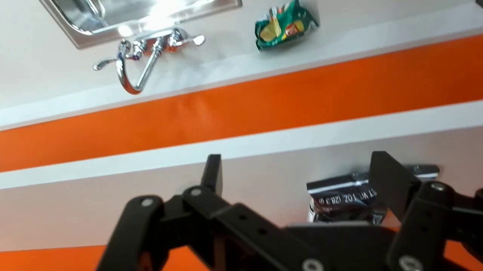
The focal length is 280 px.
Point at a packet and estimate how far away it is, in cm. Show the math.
Location: (287, 22)
Edges: (255, 32), (310, 13)
Apparent size = sqrt((310 - 255)^2 + (32 - 13)^2) = 58 px
True size ≈ 13.5 cm
Depth = focal length * true size / apparent size = 280 * 13.5 / 58 = 65.2 cm
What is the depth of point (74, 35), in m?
0.745
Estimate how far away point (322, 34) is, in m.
0.714
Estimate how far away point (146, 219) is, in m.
0.097
